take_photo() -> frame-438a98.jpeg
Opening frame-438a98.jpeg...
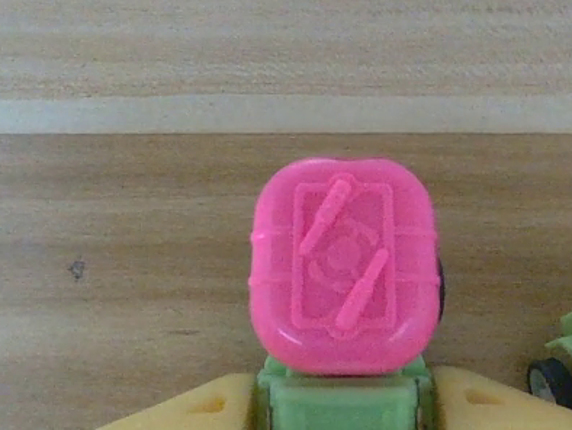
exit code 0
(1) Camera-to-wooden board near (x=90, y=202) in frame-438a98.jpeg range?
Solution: 122 millimeters
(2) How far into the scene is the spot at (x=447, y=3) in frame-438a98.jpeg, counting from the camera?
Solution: 132 millimeters
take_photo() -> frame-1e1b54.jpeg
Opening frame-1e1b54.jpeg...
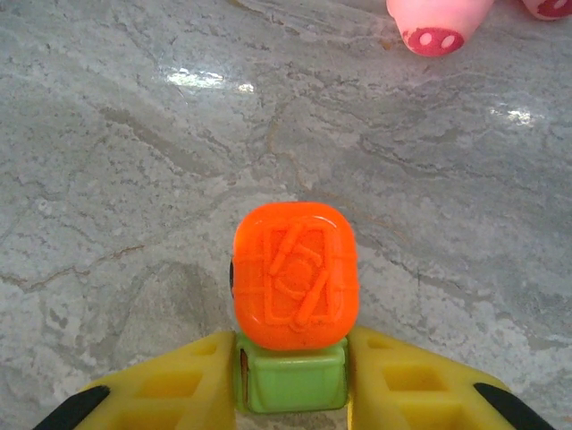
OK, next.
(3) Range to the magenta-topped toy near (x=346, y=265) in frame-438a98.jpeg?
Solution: 73 millimeters
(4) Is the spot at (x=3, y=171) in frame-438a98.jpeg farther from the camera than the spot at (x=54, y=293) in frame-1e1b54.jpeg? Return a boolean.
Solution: True
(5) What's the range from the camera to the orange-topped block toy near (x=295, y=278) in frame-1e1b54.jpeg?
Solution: 73 millimeters
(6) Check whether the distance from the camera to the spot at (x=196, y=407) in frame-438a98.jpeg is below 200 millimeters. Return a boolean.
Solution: True
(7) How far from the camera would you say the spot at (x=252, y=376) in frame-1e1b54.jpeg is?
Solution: 76 millimeters
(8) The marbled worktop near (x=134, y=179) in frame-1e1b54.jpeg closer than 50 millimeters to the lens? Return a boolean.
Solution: False
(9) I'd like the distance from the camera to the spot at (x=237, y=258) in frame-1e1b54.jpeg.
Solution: 76 millimeters
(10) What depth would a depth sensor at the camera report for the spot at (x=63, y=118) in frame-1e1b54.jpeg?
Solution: 116 millimeters
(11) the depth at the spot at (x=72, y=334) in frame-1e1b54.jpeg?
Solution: 102 millimeters
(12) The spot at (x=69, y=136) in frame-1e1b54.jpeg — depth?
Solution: 115 millimeters
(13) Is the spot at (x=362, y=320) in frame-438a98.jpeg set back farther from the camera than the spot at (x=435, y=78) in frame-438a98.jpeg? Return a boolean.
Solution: False
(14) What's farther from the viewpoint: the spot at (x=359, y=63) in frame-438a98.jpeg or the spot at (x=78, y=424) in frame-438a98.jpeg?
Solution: The spot at (x=359, y=63) in frame-438a98.jpeg
